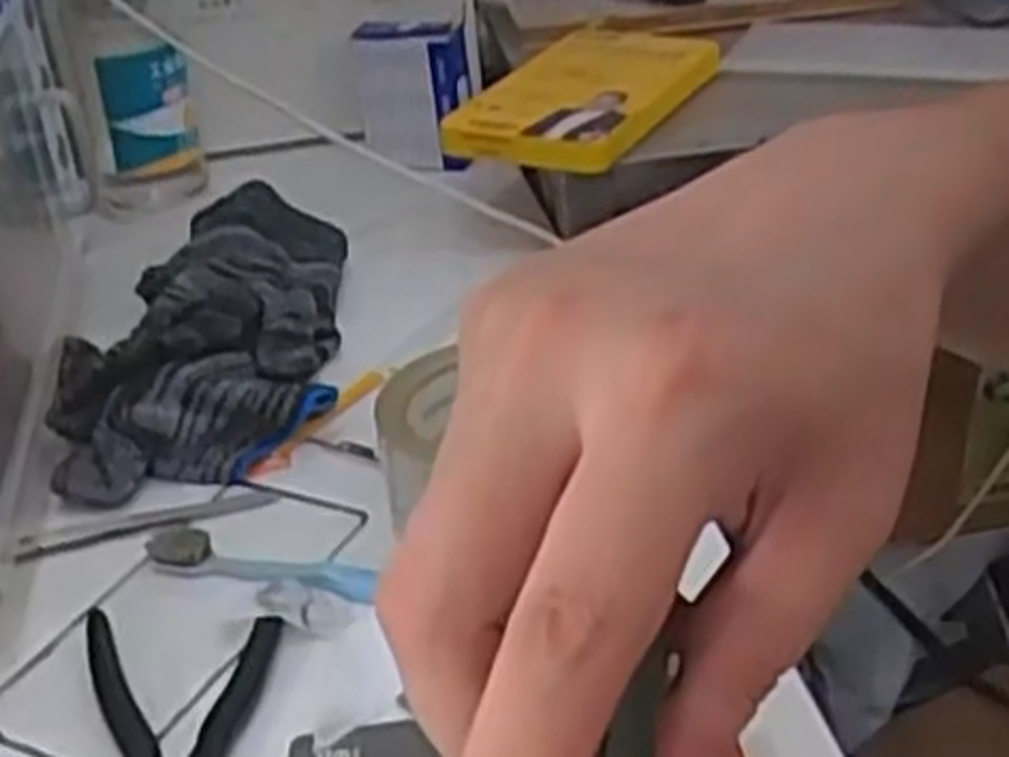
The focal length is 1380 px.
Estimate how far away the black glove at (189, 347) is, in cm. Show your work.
Endpoints: (63, 499), (343, 231)
Actual size ~ 19.4 cm
Apparent size = sqrt((343 - 63)**2 + (499 - 231)**2) = 388 px
Distance from the camera = focal length * actual size / apparent size = 1380 * 19.4 / 388 = 69.0 cm
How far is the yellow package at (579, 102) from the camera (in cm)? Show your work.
Endpoints: (443, 147), (719, 47)
Actual size ~ 18.2 cm
Apparent size = sqrt((719 - 443)**2 + (147 - 47)**2) = 294 px
Distance from the camera = focal length * actual size / apparent size = 1380 * 18.2 / 294 = 85.4 cm
